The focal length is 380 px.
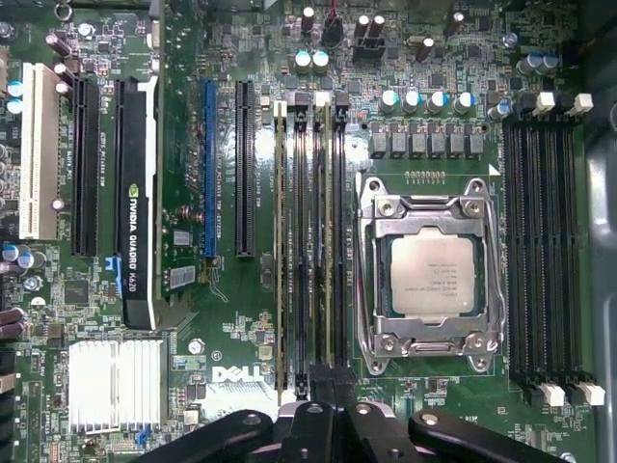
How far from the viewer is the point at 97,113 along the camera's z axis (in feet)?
0.649

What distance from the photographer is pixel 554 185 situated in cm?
20.6

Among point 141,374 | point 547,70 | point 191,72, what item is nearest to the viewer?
point 191,72

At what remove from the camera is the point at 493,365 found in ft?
0.662

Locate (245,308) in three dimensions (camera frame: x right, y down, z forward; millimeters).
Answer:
(-32, 37, 198)

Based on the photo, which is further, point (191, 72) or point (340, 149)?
point (340, 149)

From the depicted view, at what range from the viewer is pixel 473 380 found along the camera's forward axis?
7.91 inches

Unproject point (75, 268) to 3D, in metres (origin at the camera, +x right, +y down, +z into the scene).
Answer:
(-0.119, 0.016, 0.195)

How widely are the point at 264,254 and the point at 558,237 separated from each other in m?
0.159

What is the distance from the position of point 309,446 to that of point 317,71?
0.178m

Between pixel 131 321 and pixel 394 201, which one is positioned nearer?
pixel 131 321

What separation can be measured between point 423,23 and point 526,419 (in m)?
0.221

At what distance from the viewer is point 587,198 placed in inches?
8.20

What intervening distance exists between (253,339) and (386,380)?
0.239ft

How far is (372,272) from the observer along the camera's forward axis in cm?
19.8

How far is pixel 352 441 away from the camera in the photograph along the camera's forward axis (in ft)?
0.342

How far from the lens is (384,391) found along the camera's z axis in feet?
0.652

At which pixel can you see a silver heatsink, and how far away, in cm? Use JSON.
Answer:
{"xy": [114, 381], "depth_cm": 18.3}

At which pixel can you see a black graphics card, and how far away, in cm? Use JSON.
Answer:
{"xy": [134, 192], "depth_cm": 12.9}

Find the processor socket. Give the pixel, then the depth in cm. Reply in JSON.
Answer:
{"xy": [430, 274], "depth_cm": 19.5}
